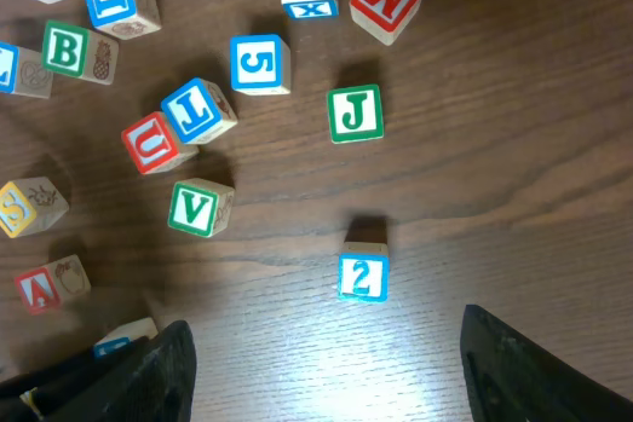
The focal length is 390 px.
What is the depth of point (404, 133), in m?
0.25
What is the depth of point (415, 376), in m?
0.27
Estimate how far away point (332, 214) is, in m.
0.26
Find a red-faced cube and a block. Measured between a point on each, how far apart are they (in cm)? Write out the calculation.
Red-faced cube: pixel (159, 151), depth: about 24.3 cm
Block: pixel (27, 206), depth: about 26.3 cm
Offset across the image: about 10.3 cm
Depth offset = 26.3 - 24.3 = 2.0 cm
Distance = sqrt(offset across the image^2 + depth offset^2) = sqrt(10.3^2 + 2.0^2) = 10.5 cm
